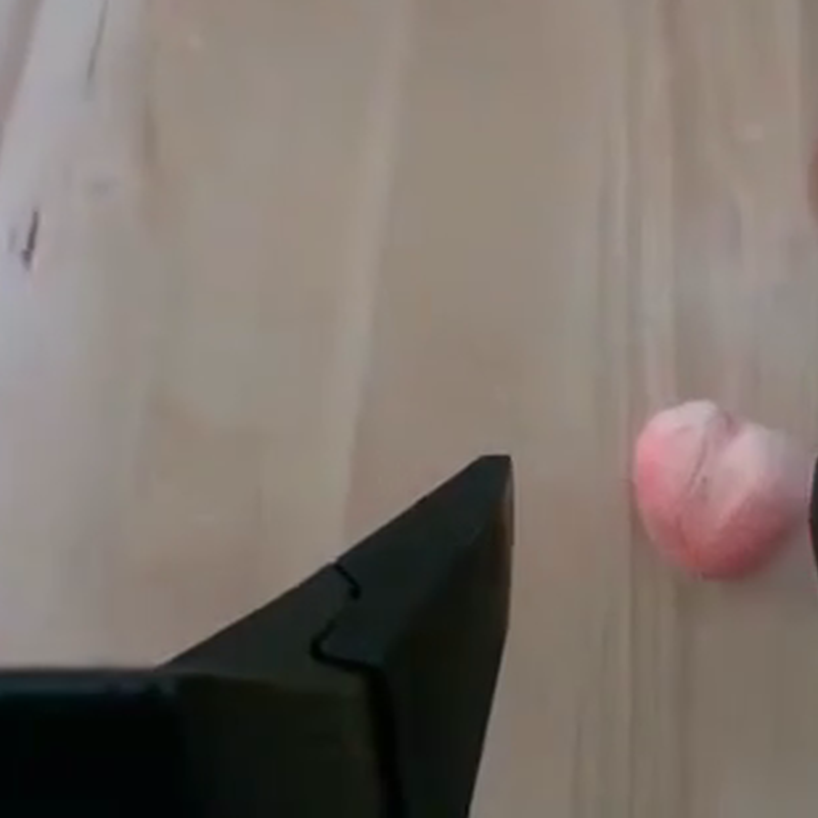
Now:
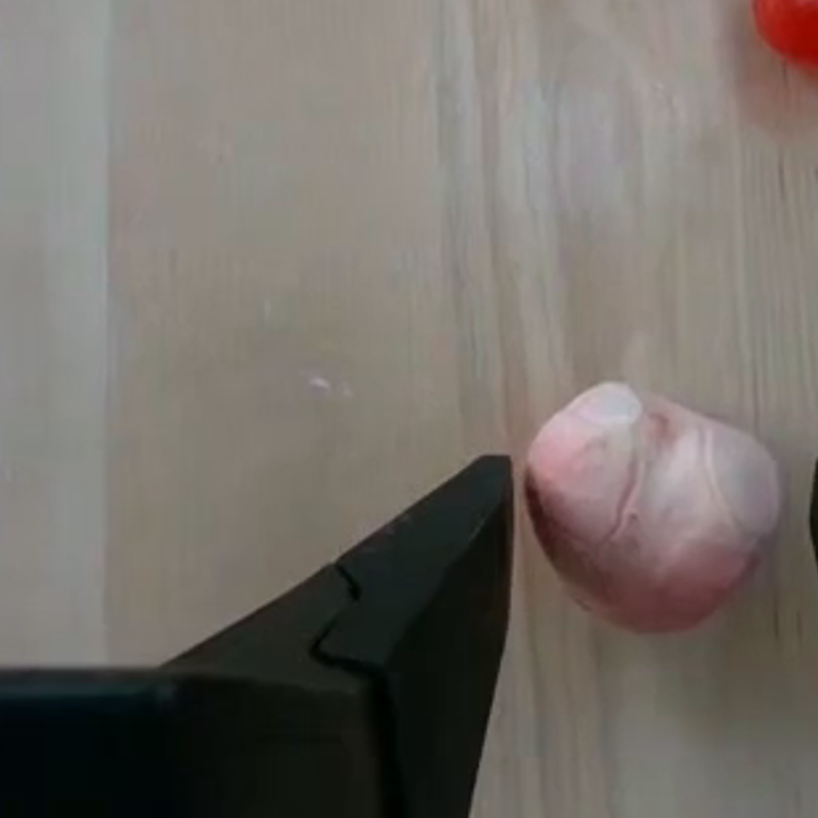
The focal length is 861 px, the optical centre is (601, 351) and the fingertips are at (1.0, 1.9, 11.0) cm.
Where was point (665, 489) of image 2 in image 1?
[729, 460]
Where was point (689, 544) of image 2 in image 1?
[744, 499]
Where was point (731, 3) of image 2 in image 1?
[816, 147]
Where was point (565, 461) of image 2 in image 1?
[660, 441]
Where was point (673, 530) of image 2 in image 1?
[733, 489]
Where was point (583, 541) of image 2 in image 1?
[667, 496]
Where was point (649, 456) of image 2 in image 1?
[718, 439]
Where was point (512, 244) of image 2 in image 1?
[642, 308]
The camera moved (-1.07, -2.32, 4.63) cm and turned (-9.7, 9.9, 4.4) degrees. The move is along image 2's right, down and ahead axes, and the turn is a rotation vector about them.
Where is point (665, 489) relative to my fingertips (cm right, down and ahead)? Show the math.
In image 1: (729, 460)
Lens distortion: small
With the camera's turn undone = (729, 460) rotated by (9.7, -9.9, -4.4) degrees = (581, 309)
Disparity in y = 309 - 489 = -180 px
Pixels from centre = 309 - 351 = -42 px
Depth = (focal length * move down - pixels from centre * move ahead) / disparity = (861 * (-2.32) - (-42) * 4.63) / (-180) = (-1997.52 - (-194.46)) / (-180) = -1803.06 / (-180) = 10.0 cm
Right of the camera = (x - centre x) * depth / focal length = (665 - 601) * 10.0 / 861 = 0.7 cm
Down from the camera = (y - centre y) * depth / focal length = (489 - 351) * 10.0 / 861 = 1.6 cm
Offset = (right, down, depth) - fingertips = (0.7, 1.6, 10.0) - (1.0, 1.9, 11.0) = (-0.3, -0.3, -1.0) cm
Between the fingers? yes
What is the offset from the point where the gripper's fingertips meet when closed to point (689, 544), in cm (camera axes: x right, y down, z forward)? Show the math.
In image 1: (744, 499)
Lens distortion: small
With the camera's turn undone = (744, 499) rotated by (9.7, -9.9, -4.4) degrees = (598, 345)
Disparity in y = 345 - 544 = -199 px
Pixels from centre = 345 - 351 = -6 px
Depth = (focal length * move down - pixels from centre * move ahead) / disparity = (861 * (-2.32) - (-6) * 4.63) / (-199) = (-1997.52 - (-27.78)) / (-199) = -1969.74 / (-199) = 9.9 cm
Right of the camera = (x - centre x) * depth / focal length = (689 - 601) * 9.9 / 861 = 1.0 cm
Down from the camera = (y - centre y) * depth / focal length = (544 - 351) * 9.9 / 861 = 2.2 cm
Offset = (right, down, depth) - fingertips = (1.0, 2.2, 9.9) - (1.0, 1.9, 11.0) = (0.0, 0.3, -1.1) cm
Between the fingers? yes
